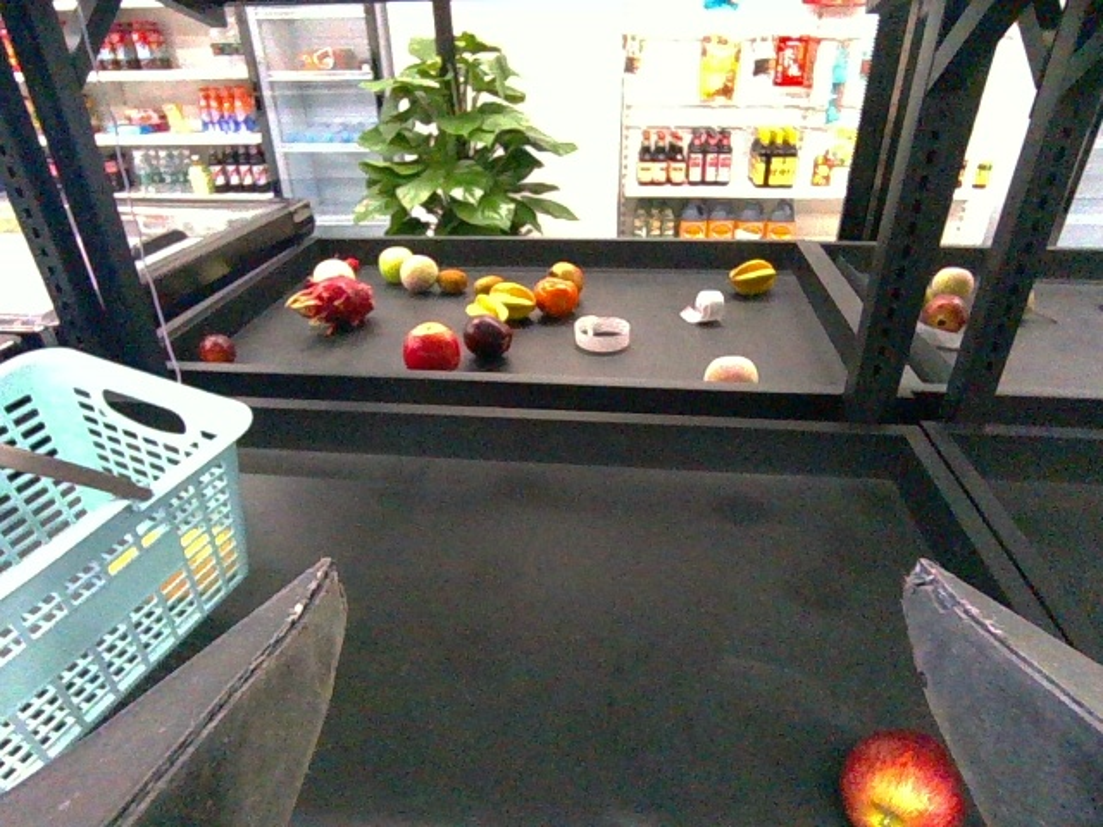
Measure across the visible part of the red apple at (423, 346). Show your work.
Physical size ≈ 8.6 cm
Edges: (404, 346), (459, 346)
Apparent size = 459 − 404 = 55 px
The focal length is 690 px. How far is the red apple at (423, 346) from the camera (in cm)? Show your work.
Depth = focal length × physical size / apparent size = 690 × 8.6 / 55 = 107.9 cm
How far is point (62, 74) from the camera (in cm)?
80.8
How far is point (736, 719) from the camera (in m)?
0.576
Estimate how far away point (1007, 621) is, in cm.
8.2
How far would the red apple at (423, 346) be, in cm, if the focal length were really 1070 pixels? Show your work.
Depth = focal length × physical size / apparent size = 1070 × 8.6 / 55 = 167.3 cm
